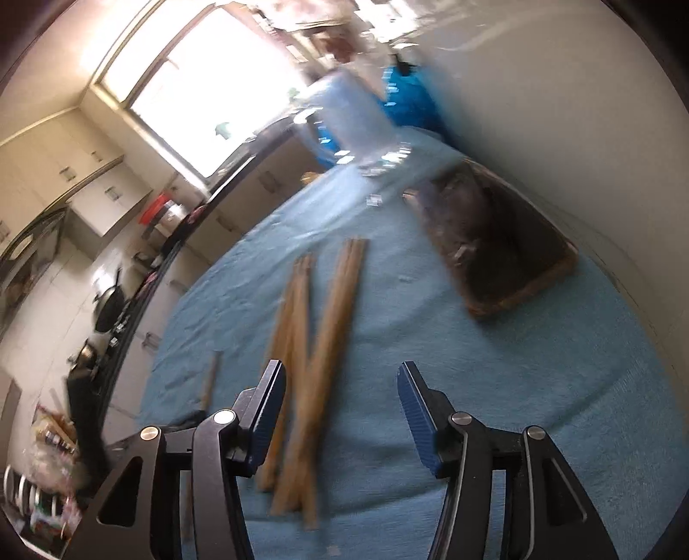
1. The surface at (215, 144) is how far from the camera?
Around 1645 mm.
2. Going by depth from the camera, is the surface at (358, 91) the nearer one relative to the surface at (380, 79)? Reply YES or NO.
YES.
3. distance the surface at (281, 296) and the surface at (358, 91)
Around 277 mm.
4. how far behind the surface at (281, 296), depth-wise, is the surface at (261, 211)?
Around 1142 mm.
5. Distance from the surface at (124, 356) to the surface at (261, 211)?
Around 1081 mm.
6. How far does the surface at (215, 144) sit from the surface at (380, 79)?
Around 1577 mm.
7. Work out how far the surface at (447, 366) is from the camera's viewpoint.
Around 137 mm.
8. What is the distance between the camera and the surface at (124, 356)?
Around 871 mm.
